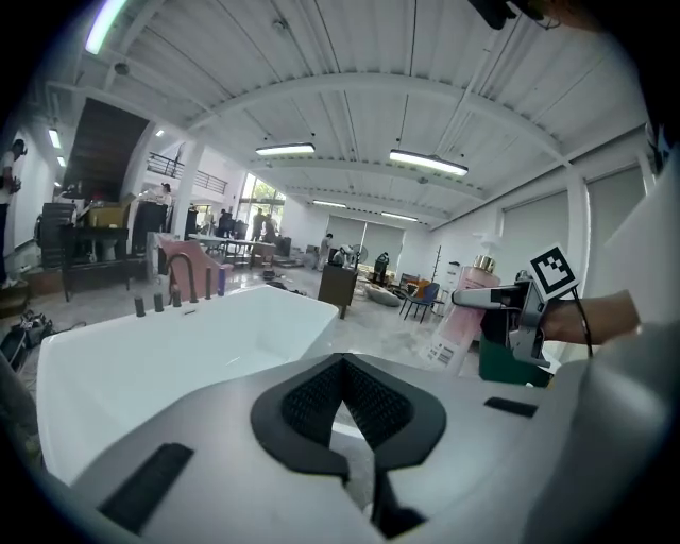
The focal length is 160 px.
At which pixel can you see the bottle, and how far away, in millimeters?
(465, 312), 216 millimeters

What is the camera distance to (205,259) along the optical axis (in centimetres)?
124.5

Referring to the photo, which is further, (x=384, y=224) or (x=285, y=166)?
(x=384, y=224)

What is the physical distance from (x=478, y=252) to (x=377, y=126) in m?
3.196

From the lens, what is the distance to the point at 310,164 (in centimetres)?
314.2

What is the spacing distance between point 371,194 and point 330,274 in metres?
3.548

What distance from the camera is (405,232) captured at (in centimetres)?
485.0

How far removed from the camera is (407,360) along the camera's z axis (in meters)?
1.677

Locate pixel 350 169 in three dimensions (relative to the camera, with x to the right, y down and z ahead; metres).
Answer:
(0.164, -2.188, 3.017)

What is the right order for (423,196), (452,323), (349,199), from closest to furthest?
(452,323), (423,196), (349,199)

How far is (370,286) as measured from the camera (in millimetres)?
4094

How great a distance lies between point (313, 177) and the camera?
13.863 ft

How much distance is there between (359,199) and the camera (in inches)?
190.56

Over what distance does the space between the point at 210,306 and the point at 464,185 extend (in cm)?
437.3

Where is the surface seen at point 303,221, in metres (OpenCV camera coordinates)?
(-1.359, -1.810, 5.351)

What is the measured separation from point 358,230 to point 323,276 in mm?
3127

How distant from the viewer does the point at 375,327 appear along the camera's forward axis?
2.447 metres

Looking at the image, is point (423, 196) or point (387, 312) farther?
point (423, 196)
